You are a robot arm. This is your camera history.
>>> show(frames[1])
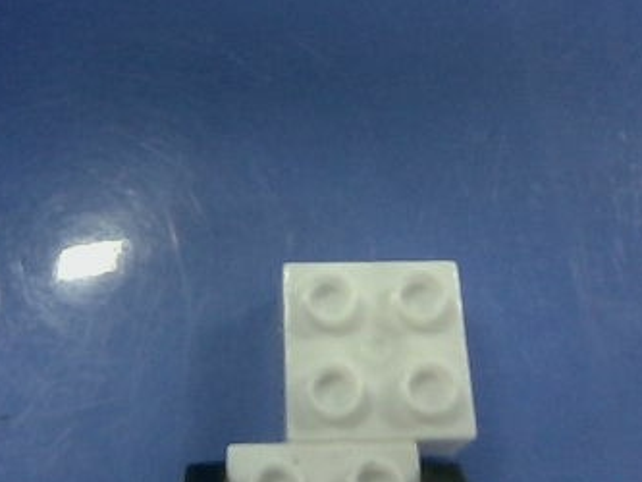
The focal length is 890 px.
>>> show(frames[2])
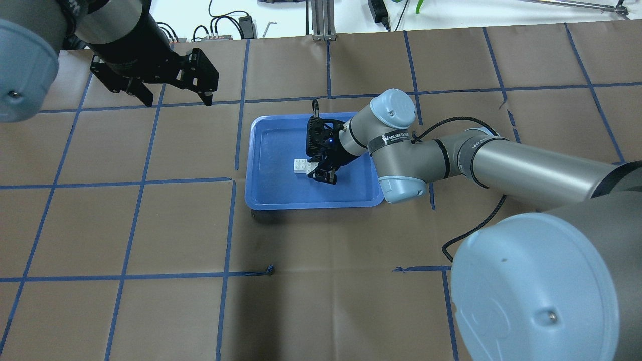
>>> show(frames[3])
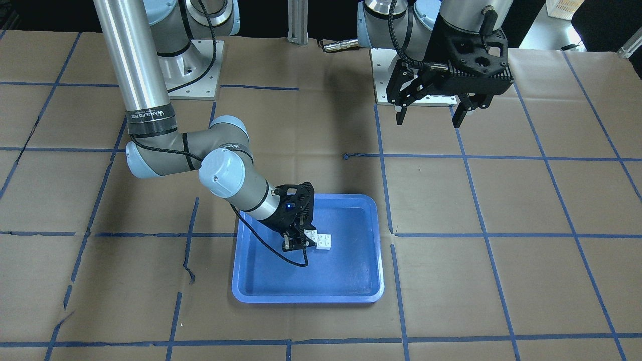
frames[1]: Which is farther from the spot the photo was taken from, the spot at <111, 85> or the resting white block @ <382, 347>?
The spot at <111, 85>
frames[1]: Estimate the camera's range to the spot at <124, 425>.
Approx. 170 millimeters
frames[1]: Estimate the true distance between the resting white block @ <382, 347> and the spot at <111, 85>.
Approx. 87 millimeters
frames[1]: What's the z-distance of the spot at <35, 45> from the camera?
Approx. 199 millimeters
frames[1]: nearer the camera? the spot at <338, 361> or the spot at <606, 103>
The spot at <338, 361>
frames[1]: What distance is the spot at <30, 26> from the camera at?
Approx. 201 millimeters
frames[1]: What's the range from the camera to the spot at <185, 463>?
Approx. 169 millimeters
